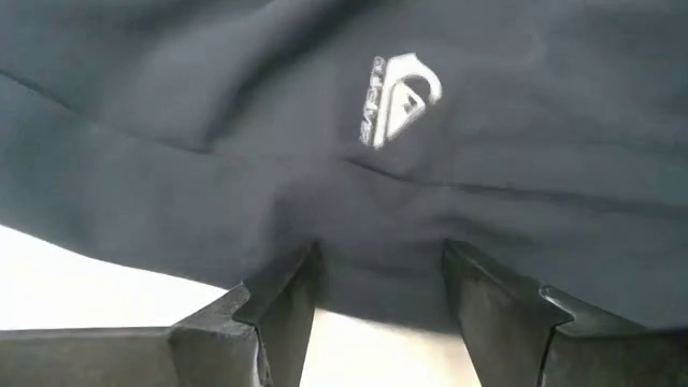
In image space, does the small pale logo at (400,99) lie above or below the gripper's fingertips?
above

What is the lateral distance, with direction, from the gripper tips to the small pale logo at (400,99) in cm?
right: 0.9

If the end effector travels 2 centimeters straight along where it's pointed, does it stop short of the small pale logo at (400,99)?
yes

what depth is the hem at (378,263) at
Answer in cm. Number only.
11.5

